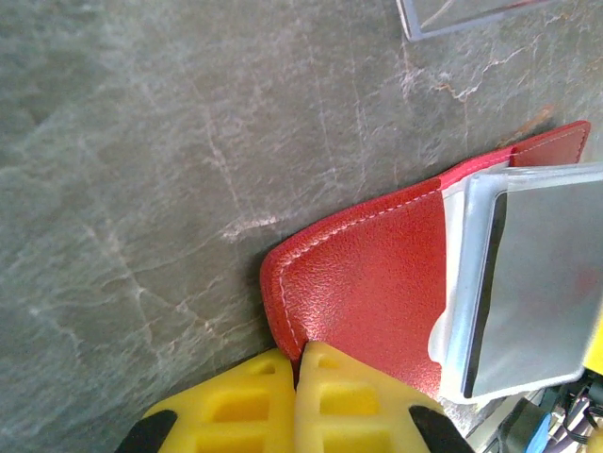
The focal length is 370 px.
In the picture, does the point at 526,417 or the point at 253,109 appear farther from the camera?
the point at 526,417

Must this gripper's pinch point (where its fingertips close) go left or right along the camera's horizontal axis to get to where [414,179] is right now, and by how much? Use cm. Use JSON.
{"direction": "right", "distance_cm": 3.1}

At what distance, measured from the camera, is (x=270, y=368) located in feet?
0.259

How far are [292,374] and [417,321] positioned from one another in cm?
5.3

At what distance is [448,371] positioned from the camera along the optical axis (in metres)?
0.138

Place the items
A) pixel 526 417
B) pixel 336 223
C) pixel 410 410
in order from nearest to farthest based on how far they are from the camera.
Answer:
pixel 410 410 → pixel 336 223 → pixel 526 417

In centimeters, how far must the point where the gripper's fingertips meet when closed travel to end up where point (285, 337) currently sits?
1.7

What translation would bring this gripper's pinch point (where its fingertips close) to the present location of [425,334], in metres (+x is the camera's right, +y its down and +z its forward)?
(0.040, 0.000, 0.026)

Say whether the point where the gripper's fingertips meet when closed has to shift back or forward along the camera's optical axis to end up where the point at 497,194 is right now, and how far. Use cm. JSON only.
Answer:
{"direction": "forward", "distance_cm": 1.8}

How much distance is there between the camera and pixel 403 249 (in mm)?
99

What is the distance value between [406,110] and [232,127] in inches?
1.87

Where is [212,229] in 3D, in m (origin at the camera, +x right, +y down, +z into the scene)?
(-0.016, 0.000, 0.069)

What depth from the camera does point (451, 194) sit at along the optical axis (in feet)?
0.350

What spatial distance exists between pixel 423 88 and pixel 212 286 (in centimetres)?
6.9

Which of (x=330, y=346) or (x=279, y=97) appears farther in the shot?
(x=330, y=346)

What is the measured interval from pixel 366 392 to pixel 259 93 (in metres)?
0.059

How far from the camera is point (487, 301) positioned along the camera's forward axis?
0.126 metres

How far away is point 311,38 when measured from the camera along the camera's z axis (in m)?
0.068

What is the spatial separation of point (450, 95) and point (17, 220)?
0.327 feet

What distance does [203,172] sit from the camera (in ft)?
0.208

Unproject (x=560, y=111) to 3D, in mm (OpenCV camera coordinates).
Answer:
(105, -46, 147)

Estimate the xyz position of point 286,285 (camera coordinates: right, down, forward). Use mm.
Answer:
(-2, 12, 78)

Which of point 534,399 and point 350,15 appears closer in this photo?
point 350,15

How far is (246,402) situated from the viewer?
72 mm

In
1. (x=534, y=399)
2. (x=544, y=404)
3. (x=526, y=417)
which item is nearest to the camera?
(x=526, y=417)

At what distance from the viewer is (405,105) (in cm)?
8.9

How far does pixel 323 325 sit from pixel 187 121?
5.5 cm
